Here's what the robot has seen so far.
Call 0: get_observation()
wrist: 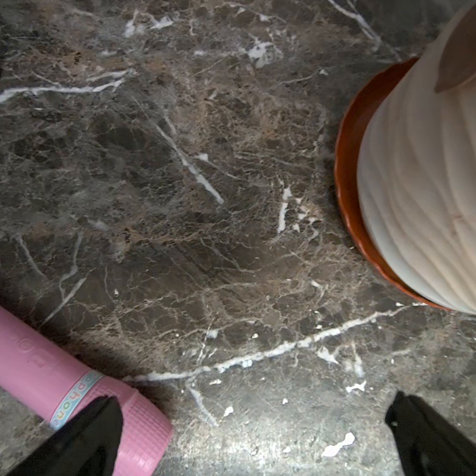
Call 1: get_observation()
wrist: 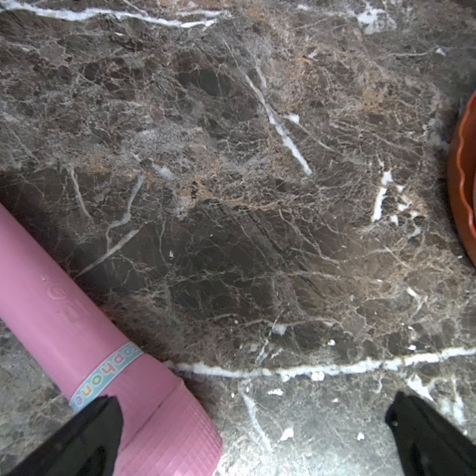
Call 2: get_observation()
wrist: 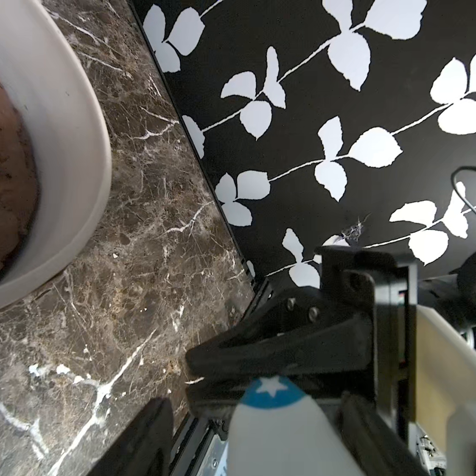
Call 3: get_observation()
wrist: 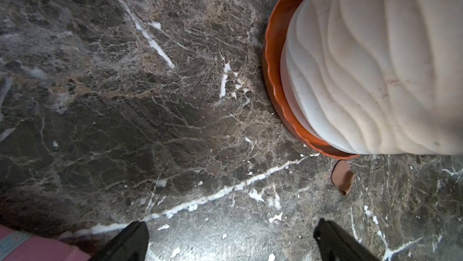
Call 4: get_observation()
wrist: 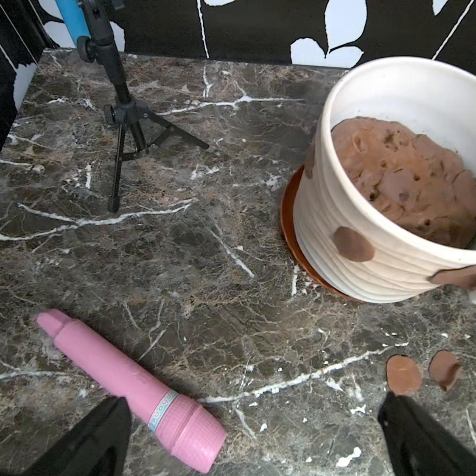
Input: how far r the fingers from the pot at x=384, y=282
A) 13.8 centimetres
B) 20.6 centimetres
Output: B
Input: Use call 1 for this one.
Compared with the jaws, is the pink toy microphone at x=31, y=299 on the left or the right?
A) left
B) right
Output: A
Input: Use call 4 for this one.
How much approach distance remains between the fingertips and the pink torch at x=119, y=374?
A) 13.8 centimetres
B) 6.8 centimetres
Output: A
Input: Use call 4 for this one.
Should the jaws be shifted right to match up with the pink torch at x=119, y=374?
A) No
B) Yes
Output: A
